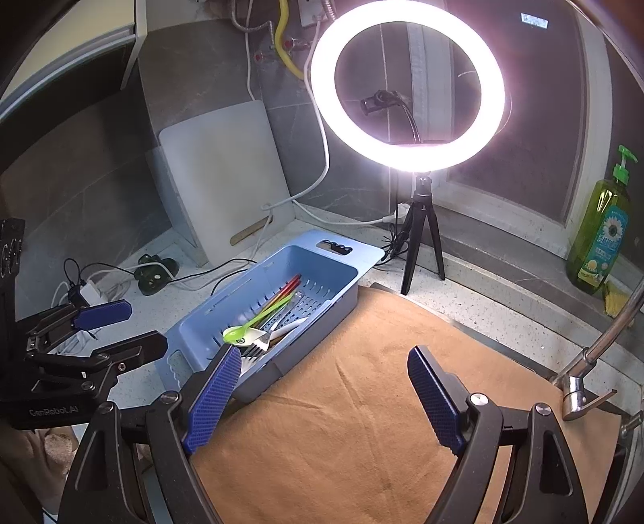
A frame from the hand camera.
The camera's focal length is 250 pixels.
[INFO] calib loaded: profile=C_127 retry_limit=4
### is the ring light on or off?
On, glowing white

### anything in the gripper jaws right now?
No, nothing

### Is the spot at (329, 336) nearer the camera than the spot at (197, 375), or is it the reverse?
The spot at (197, 375) is nearer.

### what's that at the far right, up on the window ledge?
It's a green pump bottle with a flower on its label.

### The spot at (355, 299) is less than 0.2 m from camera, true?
Nope

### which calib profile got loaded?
The loaded calibration profile is C_127.

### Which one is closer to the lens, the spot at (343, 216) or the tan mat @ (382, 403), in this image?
I'd say the tan mat @ (382, 403).

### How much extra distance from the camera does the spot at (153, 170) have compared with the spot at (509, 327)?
Close to 0.169 m.

